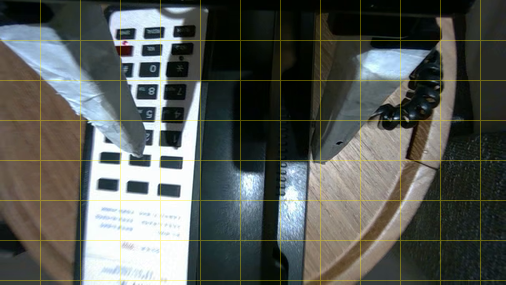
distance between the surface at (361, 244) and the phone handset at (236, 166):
127 mm
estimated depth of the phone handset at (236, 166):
120 mm
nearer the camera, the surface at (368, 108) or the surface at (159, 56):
The surface at (368, 108)
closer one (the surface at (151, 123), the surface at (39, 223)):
The surface at (151, 123)
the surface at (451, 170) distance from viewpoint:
369 mm
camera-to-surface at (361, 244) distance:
187 mm
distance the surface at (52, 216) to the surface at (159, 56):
191 mm
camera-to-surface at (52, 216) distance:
239 mm
